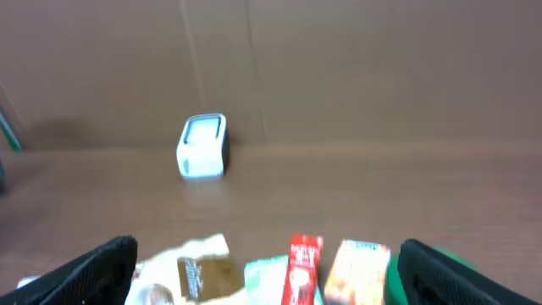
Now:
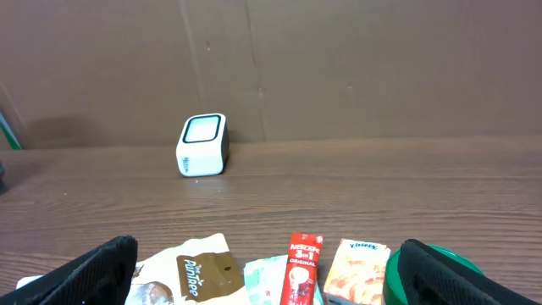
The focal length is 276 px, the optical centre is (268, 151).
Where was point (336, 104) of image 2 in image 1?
[336, 106]
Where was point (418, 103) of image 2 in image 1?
[418, 105]
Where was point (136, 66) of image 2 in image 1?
[137, 68]
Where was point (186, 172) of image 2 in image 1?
[187, 173]
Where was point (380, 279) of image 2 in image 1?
[381, 280]
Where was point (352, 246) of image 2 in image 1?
[353, 246]
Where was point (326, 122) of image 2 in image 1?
[326, 124]
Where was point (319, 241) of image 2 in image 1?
[319, 242]
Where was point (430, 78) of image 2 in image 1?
[430, 80]
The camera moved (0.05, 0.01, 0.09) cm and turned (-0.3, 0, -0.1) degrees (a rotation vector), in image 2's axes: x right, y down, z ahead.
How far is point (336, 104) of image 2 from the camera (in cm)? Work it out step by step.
Match in image 1: (336, 106)
Lens distortion: small
With the camera's turn undone = (336, 106) rotated by (0.3, 0, 0.1) degrees = (336, 105)
Shift in y = 105 - 104 = 1 px, too small to triangulate
Estimated depth ≈ 58.6 cm
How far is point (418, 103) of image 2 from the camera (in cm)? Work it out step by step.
Match in image 1: (418, 105)
Lens distortion: small
With the camera's turn undone = (418, 105) rotated by (0.3, 0, 0.1) degrees = (418, 104)
Shift in y = 104 - 103 = 1 px, too small to triangulate
Estimated depth ≈ 54.9 cm
